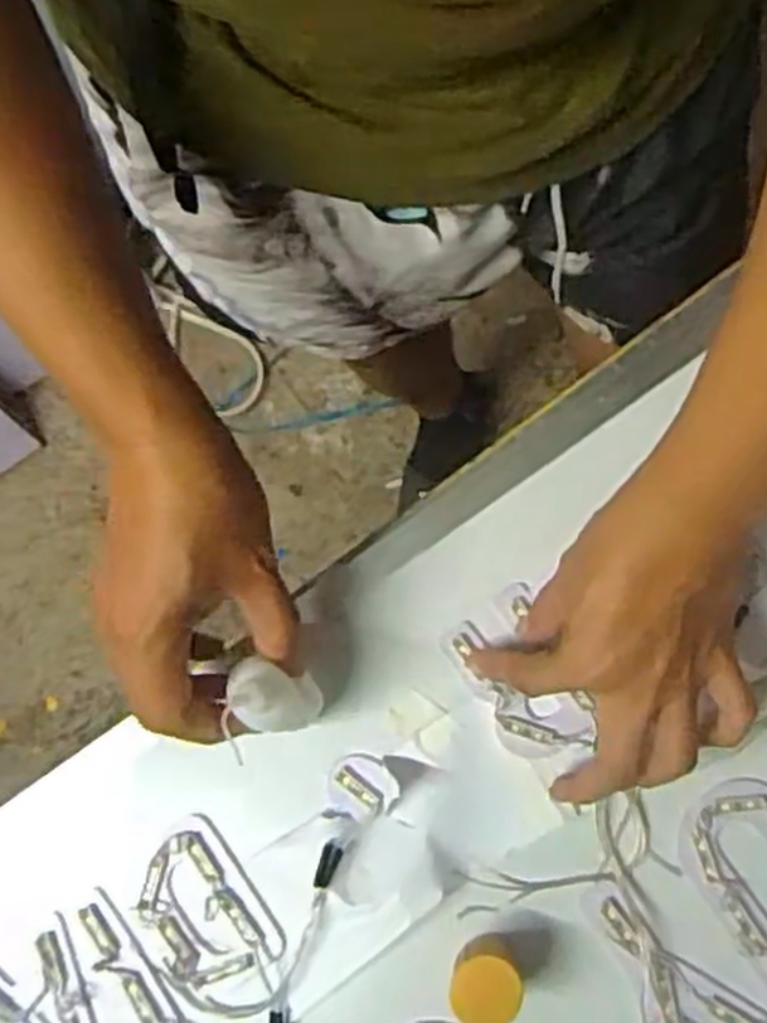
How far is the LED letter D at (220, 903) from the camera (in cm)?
48.6
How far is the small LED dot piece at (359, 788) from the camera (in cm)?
49.1
